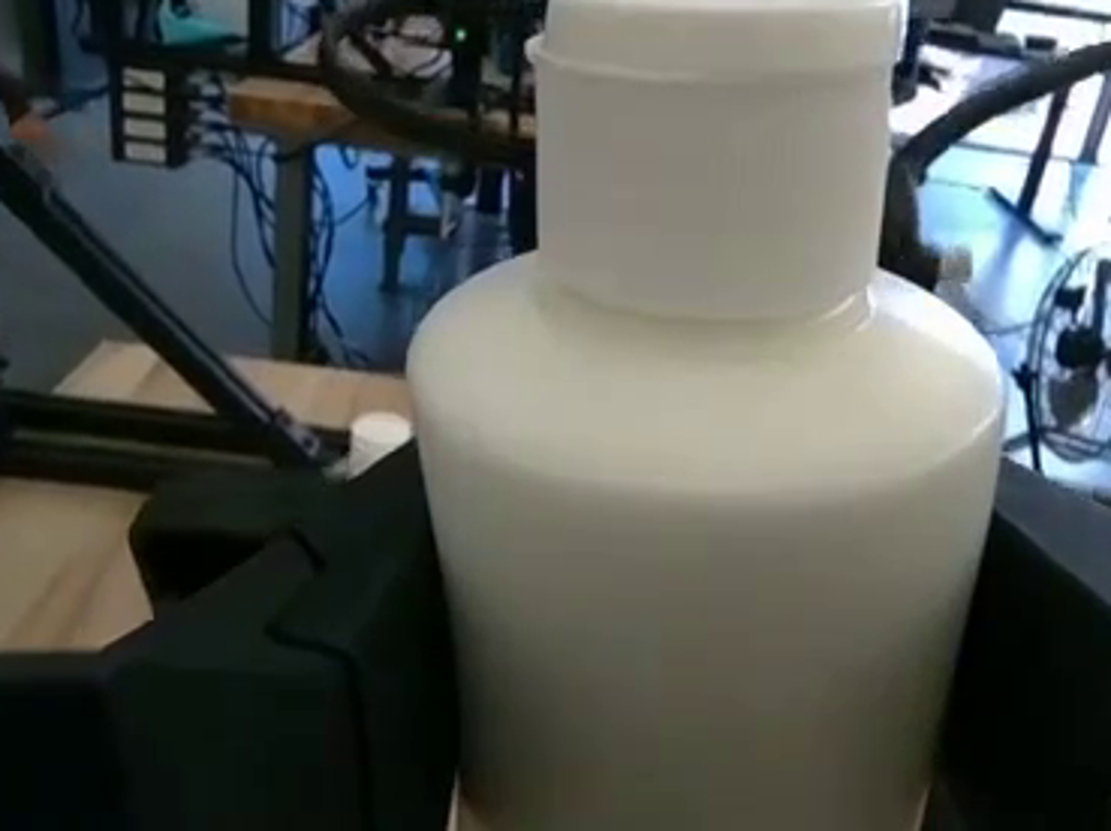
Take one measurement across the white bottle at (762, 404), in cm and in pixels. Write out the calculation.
Physical size ≈ 4.2 cm
Endpoints: (417, 404), (1001, 404)
Size in the image = 1001 − 417 = 584 px
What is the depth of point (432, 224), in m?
3.036
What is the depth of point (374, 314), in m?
2.775
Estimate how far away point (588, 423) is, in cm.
6.3
